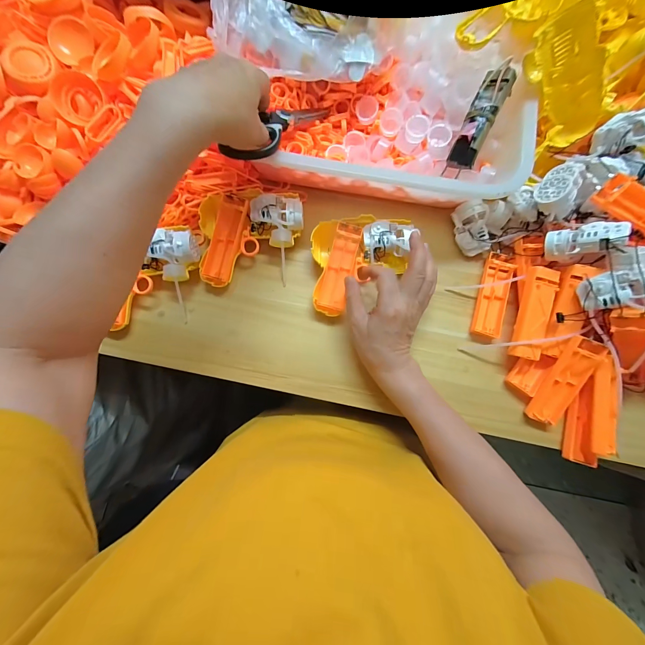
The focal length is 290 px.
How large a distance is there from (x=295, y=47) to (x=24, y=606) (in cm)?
51.0

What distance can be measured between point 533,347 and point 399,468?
8.58 inches

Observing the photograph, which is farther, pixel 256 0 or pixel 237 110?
pixel 256 0

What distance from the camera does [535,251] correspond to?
36.7 cm

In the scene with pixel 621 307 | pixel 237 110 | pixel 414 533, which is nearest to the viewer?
pixel 414 533

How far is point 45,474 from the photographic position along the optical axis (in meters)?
0.15

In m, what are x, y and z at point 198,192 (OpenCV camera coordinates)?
(-0.166, -0.175, 0.393)

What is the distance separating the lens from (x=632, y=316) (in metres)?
0.29

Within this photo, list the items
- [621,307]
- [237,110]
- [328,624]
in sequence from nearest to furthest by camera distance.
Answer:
[328,624] → [237,110] → [621,307]

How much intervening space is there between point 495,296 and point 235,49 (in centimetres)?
43.7

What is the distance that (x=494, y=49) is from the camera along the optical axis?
14.58 inches

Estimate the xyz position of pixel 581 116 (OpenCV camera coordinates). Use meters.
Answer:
(0.318, -0.254, 0.360)

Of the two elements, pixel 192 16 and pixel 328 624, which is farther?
pixel 192 16

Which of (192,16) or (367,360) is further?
(192,16)

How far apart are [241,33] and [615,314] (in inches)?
20.33

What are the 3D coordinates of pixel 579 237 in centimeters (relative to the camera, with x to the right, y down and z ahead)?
(28.5, -9.4, 32.5)

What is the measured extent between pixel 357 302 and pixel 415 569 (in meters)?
0.24

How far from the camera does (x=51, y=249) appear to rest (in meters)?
0.19

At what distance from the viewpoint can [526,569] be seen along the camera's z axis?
240mm

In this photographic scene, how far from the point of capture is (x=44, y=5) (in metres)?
0.37

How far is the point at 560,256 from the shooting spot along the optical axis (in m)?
0.34

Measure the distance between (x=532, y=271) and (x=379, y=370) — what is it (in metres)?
0.22

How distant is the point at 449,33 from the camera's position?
0.36 m
